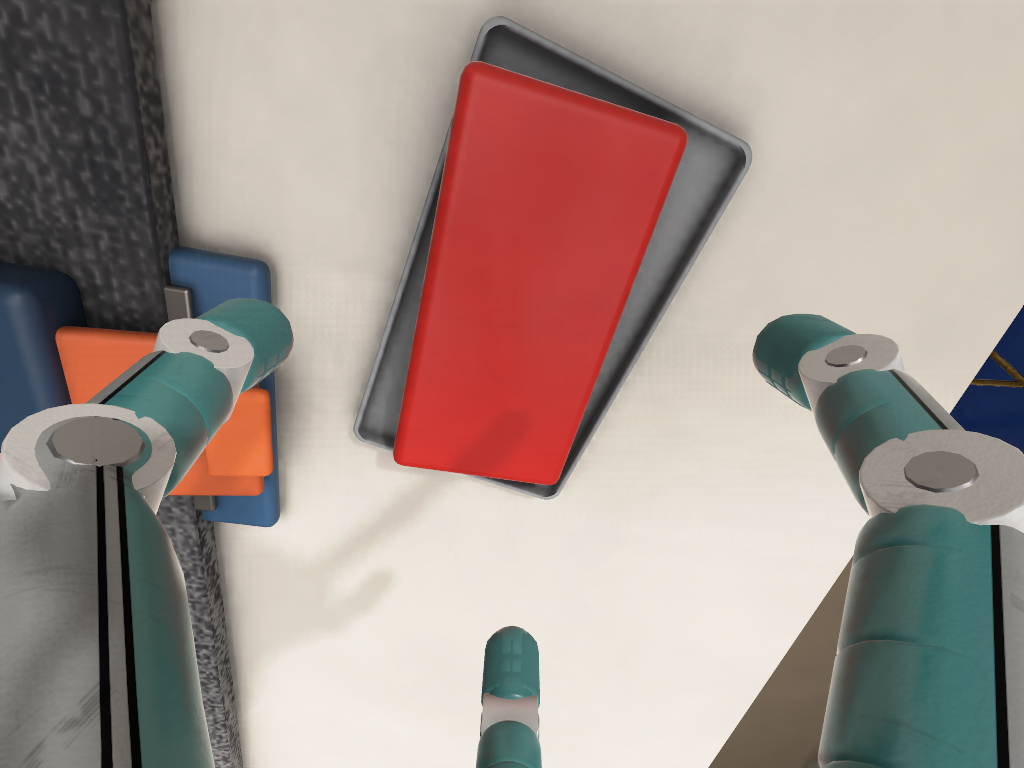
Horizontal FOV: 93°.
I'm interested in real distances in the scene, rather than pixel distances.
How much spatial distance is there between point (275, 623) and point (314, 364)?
0.690ft

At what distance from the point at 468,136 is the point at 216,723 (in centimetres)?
44.0

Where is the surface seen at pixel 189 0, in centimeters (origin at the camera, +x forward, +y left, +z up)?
(18.4, 12.2, 14.5)

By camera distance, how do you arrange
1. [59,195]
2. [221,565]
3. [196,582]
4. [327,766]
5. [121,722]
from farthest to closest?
[327,766] → [221,565] → [196,582] → [59,195] → [121,722]

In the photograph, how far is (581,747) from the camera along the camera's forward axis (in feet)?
1.39

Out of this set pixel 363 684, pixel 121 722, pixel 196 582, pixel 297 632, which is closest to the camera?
pixel 121 722

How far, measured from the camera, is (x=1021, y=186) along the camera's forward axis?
220 millimetres

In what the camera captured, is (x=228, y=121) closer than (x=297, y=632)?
Yes

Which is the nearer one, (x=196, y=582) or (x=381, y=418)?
(x=381, y=418)

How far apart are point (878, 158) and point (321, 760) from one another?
1.898ft

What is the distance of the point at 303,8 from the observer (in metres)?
0.19

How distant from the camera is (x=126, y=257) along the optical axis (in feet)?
0.68

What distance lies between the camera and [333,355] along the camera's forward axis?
0.25 metres

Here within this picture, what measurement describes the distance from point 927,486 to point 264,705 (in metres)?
0.48

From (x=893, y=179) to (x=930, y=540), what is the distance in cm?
23.0

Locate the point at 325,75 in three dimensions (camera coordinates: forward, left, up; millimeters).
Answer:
(195, 75, 124)

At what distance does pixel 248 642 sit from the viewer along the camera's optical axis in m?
0.35

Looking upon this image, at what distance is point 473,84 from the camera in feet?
0.56

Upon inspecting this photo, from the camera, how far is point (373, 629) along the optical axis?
348 mm

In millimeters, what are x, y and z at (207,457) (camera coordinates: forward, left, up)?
(235, 147, -35)

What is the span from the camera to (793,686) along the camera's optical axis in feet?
5.35

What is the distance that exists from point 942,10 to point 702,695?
446mm

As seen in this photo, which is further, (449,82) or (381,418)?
(381,418)
